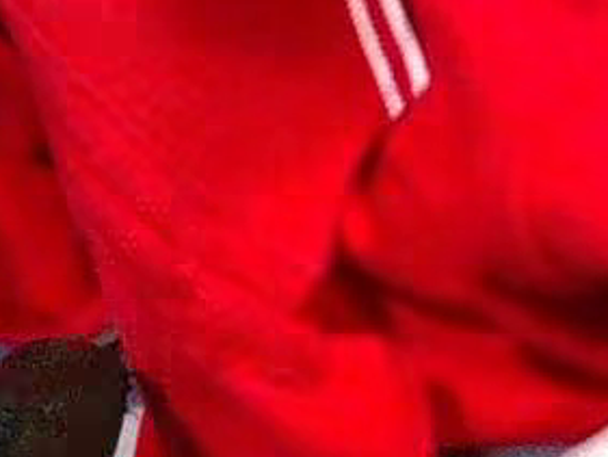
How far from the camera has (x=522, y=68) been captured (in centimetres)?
9.8

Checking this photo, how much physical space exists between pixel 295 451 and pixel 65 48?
1.90 inches

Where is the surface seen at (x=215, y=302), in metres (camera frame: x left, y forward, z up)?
(0.009, 0.092, -0.008)

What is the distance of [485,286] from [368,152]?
0.83 inches

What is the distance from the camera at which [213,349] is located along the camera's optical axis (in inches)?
3.61

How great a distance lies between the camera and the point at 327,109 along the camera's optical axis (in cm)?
10.3

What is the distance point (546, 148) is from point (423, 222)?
0.053 ft

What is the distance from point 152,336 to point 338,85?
0.036 metres

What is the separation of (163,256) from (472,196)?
1.35 inches

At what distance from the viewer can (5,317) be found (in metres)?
0.123

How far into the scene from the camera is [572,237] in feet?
0.292

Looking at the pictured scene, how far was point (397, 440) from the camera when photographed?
9.7 centimetres

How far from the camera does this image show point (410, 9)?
0.106 metres

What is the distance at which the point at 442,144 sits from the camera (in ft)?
0.329

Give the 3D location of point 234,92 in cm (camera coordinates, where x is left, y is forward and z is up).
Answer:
(0.8, 9.7, 1.4)

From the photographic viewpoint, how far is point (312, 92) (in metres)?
0.102

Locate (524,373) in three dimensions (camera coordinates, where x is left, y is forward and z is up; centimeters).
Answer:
(-2.7, 10.5, -1.8)
